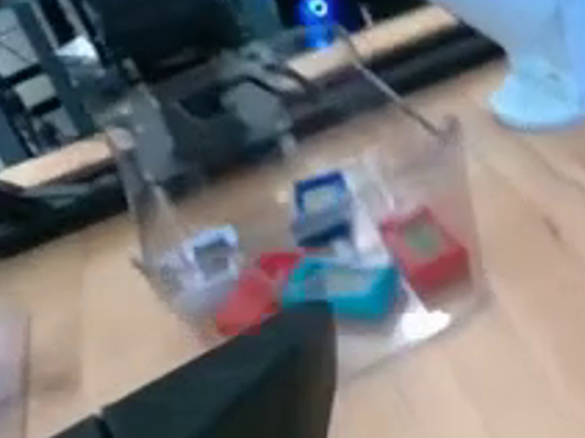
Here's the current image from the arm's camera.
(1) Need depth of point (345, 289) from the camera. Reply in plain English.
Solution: Along the camera's viewing axis, point (345, 289) is 52.6cm out.
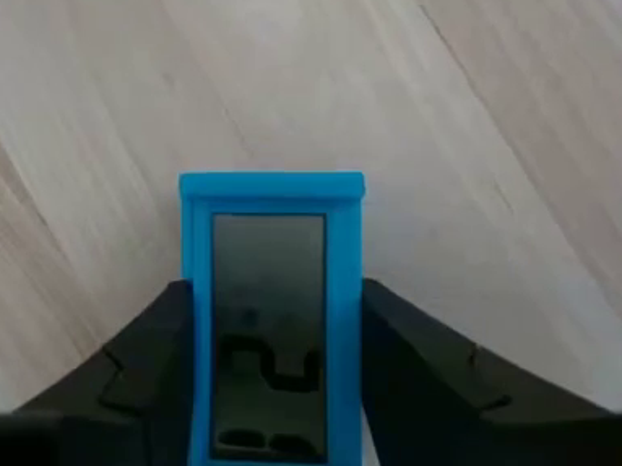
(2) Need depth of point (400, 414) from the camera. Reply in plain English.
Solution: Along the camera's viewing axis, point (400, 414) is 8.3cm out.
